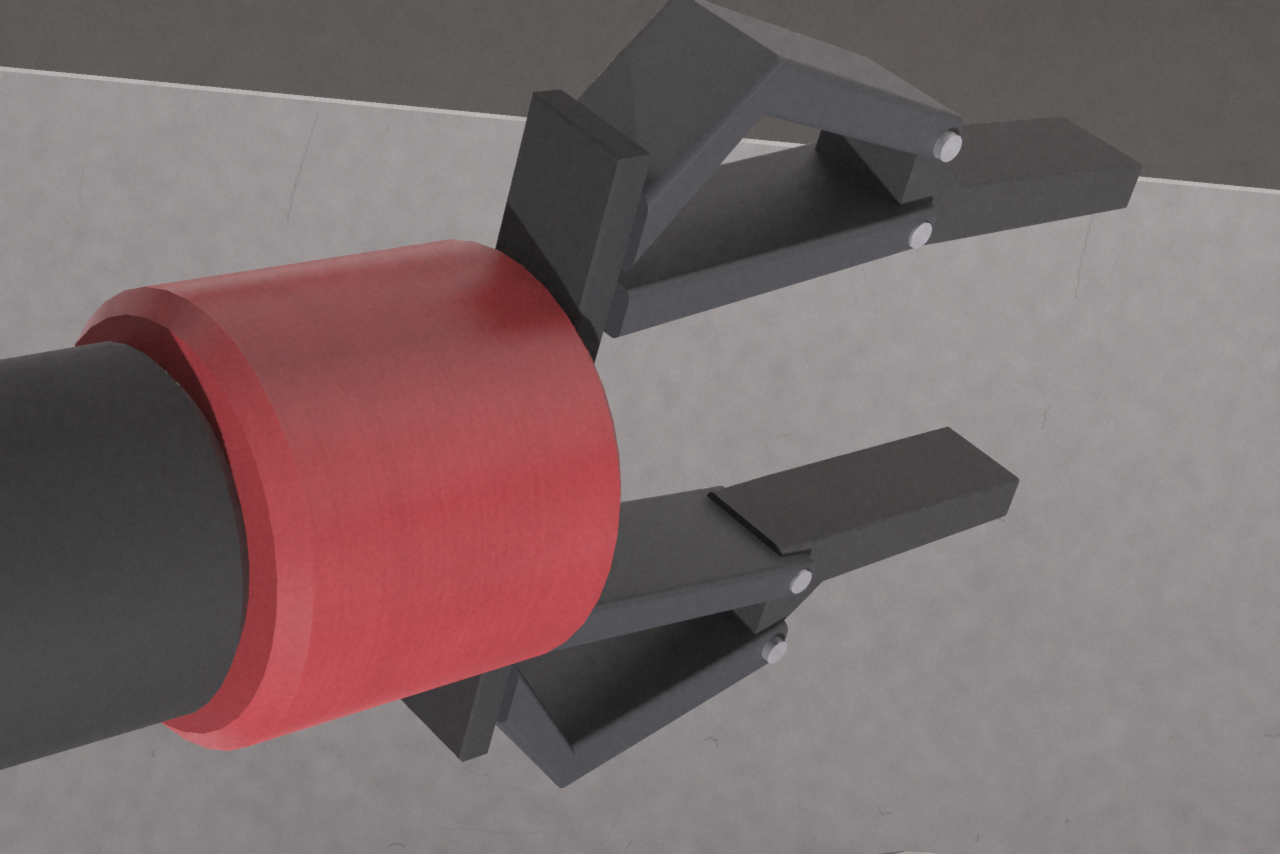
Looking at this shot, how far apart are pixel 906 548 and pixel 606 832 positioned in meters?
0.254

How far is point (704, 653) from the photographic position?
15.62 inches

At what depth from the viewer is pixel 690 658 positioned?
39.6 cm

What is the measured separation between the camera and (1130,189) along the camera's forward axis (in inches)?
15.85

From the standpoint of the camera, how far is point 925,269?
2.234 ft

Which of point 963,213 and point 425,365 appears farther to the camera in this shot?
point 963,213

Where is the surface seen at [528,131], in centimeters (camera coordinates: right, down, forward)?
(-1.5, -4.1, 32.4)

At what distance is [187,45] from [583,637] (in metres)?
0.646

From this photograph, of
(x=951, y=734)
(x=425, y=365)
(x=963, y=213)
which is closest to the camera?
(x=425, y=365)

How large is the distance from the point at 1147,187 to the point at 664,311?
38.8 cm

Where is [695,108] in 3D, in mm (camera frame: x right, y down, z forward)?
(8, -44, 321)

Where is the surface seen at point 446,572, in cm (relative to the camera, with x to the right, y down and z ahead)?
(-2.5, 1.9, 30.0)

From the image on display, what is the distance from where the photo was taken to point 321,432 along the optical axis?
0.288m

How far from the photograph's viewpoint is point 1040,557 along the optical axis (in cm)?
66.4

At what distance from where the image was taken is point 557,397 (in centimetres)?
31.2

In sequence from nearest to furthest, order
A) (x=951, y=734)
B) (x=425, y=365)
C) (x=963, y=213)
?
(x=425, y=365)
(x=963, y=213)
(x=951, y=734)

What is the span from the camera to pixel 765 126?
3.213 ft

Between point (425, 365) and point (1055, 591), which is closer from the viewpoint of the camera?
point (425, 365)

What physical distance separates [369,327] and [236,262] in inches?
15.37

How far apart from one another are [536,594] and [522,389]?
2.8cm

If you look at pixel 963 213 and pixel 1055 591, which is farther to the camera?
pixel 1055 591

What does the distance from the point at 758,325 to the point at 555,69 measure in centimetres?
29.1

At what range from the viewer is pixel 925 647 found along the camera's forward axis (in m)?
0.659
